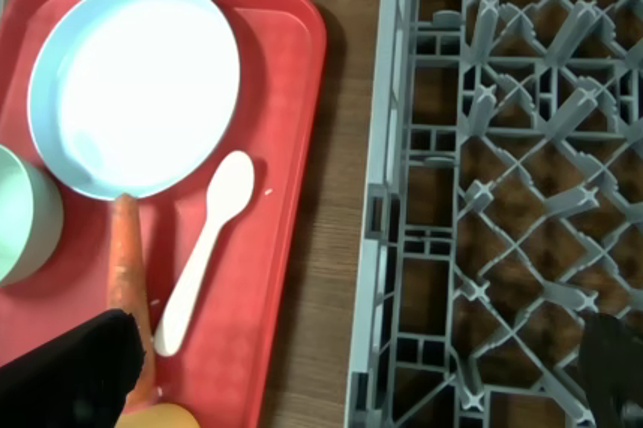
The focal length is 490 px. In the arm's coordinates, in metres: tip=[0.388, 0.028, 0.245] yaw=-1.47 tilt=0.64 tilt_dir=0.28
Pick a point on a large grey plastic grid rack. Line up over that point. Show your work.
Large grey plastic grid rack: at (612, 84)
Where the gripper would land: (404, 281)
Gap right in the picture ≈ 0.144 m
Gap up in the picture ≈ 0.132 m
Picture right, in the arm's axes = (cos(yaw), sin(yaw)) = (cos(-1.47), sin(-1.47)) = (0.101, -0.995)
Picture up, in the arm's axes = (-sin(yaw), cos(yaw)) = (0.995, 0.101)
Move = gap right × picture right + gap up × picture up = 0.144 × (0.101, -0.995) + 0.132 × (0.995, 0.101) = (0.146, -0.130) m
New position = tip + move = (0.388, 0.028) + (0.146, -0.130) = (0.534, -0.102) m
Length of the move = √(0.146² + (-0.130)²) = 0.195 m
Lined up before moving (within 0.02 m)? 0.195 ≥ 0.02, so no
